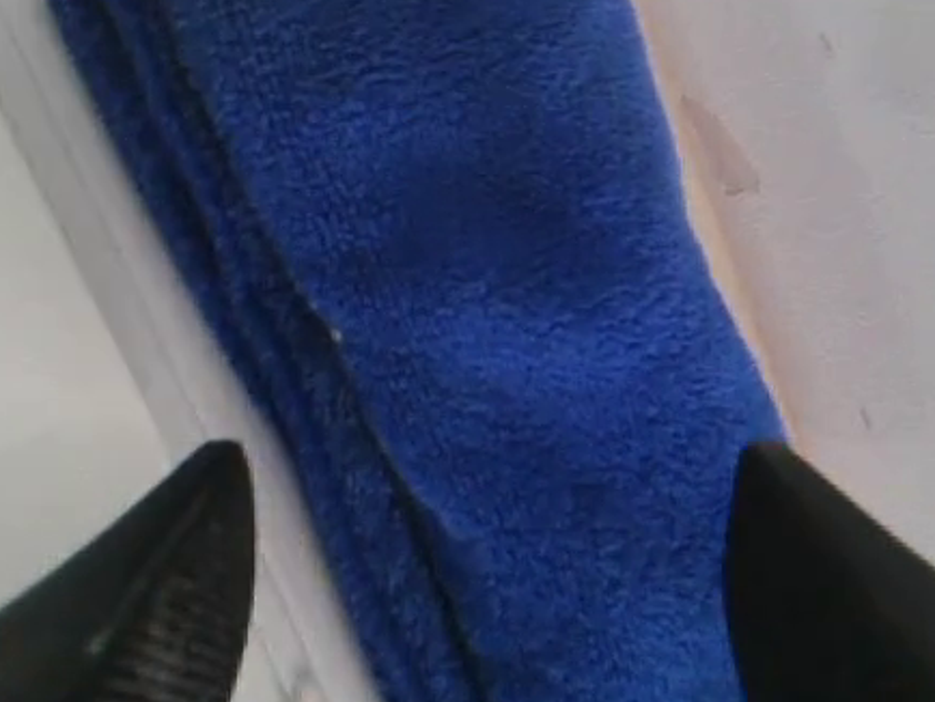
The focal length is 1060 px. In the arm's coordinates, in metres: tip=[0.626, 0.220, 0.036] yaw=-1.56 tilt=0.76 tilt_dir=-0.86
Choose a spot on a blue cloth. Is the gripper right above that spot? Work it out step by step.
Blue cloth: pixel (466, 302)
Spot straight below the gripper: (420, 498)
Offset right in the picture ≈ 0.001 m
Offset up in the picture ≈ 0.025 m
Picture right, in the arm's axes = (cos(yaw), sin(yaw)) = (cos(-1.56), sin(-1.56)) = (0.011, -1.000)
Picture up, in the arm's axes = (-sin(yaw), cos(yaw)) = (1.000, 0.011)
Move = offset right · picture right + offset up · picture up = 0.001 · (0.011, -1.000) + 0.025 · (1.000, 0.011) = (0.025, -0.001) m
New position = tip + move = (0.626, 0.220) + (0.025, -0.001) = (0.651, 0.219) m
Distance to move = √(0.025² + (-0.001)²) = 0.025 m
Lined up (within 0.02 m)? 0.025 ≥ 0.02, so no
